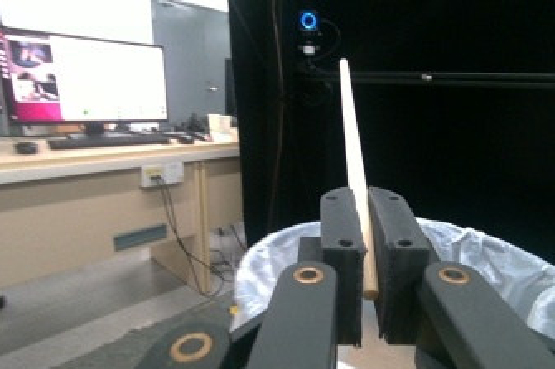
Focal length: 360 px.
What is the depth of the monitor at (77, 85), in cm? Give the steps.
Real span ~ 34.9 cm
Edge pixels: (73, 123), (83, 37)
Span in the image = sqrt((83 - 73)**2 + (123 - 37)**2) = 87 px
Distance from the camera = focal length * real span / span in the image = 360 * 34.9 / 87 = 144.4 cm
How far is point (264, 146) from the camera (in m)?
1.446
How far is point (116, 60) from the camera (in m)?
1.548
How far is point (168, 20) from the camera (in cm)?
398.2
